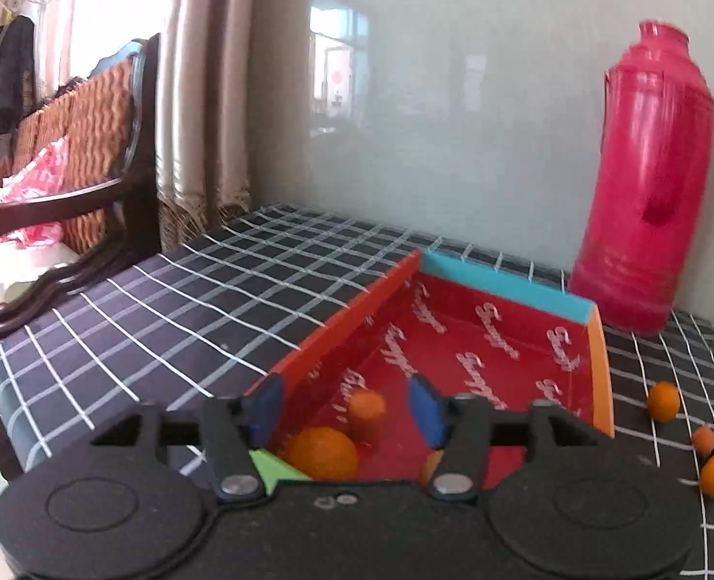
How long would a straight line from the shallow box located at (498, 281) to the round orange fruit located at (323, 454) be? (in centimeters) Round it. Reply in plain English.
~21 centimetres
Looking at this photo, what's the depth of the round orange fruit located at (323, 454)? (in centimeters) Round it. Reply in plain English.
The camera is 16 centimetres from the round orange fruit located at (323, 454).
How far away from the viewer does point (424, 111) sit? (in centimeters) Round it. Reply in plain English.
49 centimetres or so.
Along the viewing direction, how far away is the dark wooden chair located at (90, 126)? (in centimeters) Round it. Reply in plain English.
Approximately 66 centimetres.
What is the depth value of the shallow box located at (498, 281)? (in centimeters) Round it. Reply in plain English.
That's 29 centimetres.
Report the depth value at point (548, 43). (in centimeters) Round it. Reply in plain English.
Close to 36 centimetres.
